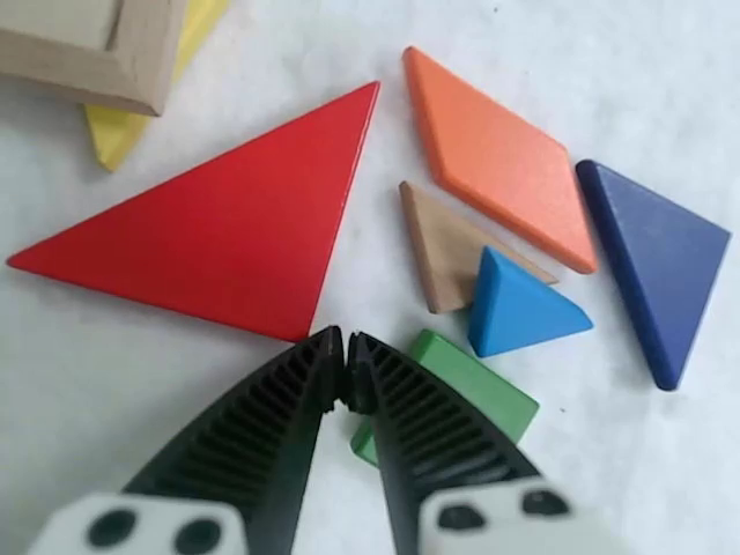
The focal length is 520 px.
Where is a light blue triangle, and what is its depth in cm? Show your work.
Pixel: (516, 306)
Edges: (492, 355), (542, 281)
Span in the image = sqrt((542 - 492)^2 + (355 - 281)^2) = 89 px
Physical span: about 2.1 cm
Depth = focal length * physical span / span in the image = 520 * 2.1 / 89 = 12.3 cm
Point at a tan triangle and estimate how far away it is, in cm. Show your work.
Pixel: (439, 250)
Edges: (430, 309), (480, 230)
Span in the image = sqrt((480 - 430)^2 + (309 - 230)^2) = 93 px
Physical span: about 2.3 cm
Depth = focal length * physical span / span in the image = 520 * 2.3 / 93 = 12.9 cm
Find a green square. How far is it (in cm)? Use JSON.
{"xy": [480, 392], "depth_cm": 12.4}
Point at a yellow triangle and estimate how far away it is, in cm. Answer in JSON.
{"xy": [115, 146], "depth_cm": 11.6}
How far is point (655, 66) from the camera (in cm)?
14.5
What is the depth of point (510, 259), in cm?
13.3
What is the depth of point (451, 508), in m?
0.070
